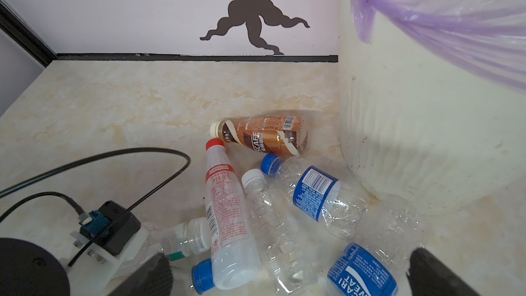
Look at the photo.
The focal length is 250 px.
Question: Please report the left/right offset of the brown bottle at (273, 134) from the gripper. (in centimeters) Roughly is fine.
Answer: 2 cm to the left.

Question: What's the remaining forward stroke to the brown bottle at (273, 134)?
a) 6 cm
b) 3 cm
c) 26 cm
d) 13 cm
Answer: c

